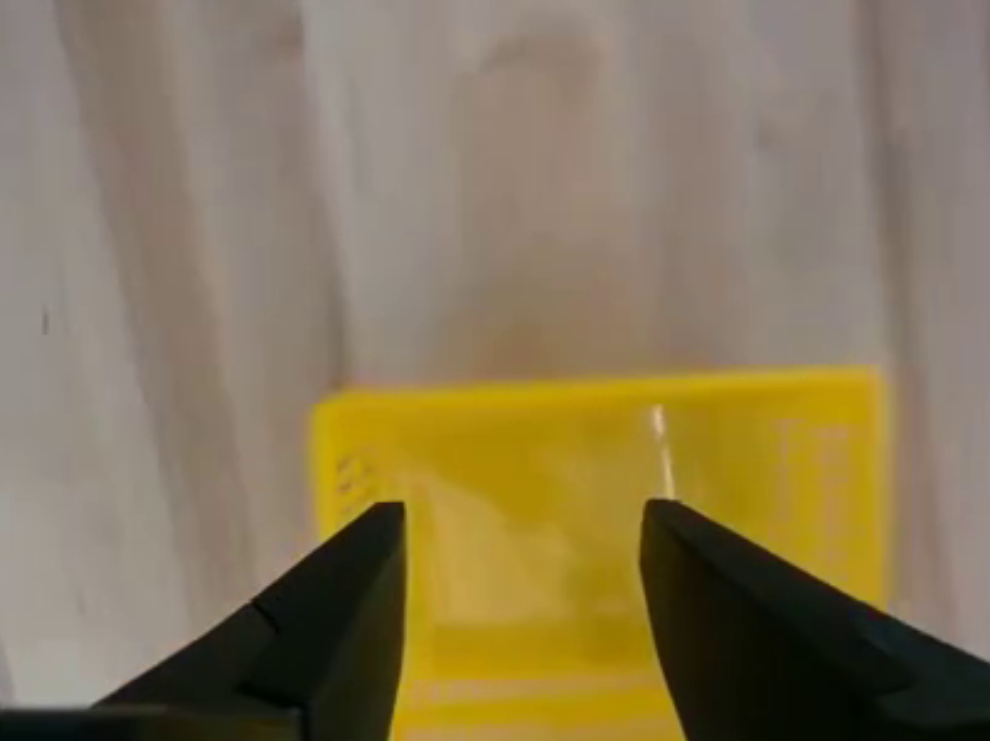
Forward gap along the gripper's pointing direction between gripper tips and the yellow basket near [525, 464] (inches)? Roughly 5.8 in.
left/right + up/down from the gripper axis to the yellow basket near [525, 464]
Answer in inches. 0.3 in to the right, 2.1 in down.
